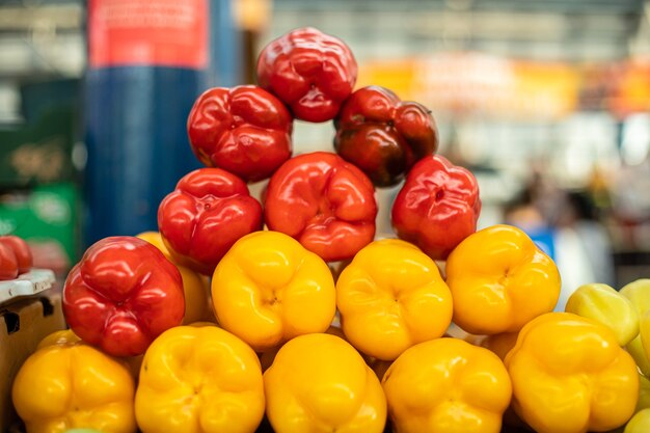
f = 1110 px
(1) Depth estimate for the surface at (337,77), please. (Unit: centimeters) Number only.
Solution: 82.4
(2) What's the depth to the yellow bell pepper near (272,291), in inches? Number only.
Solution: 30.5
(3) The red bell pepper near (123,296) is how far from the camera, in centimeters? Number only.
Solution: 76.7
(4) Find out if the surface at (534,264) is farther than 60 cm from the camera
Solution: Yes
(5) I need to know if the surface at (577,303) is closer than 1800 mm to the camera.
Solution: Yes
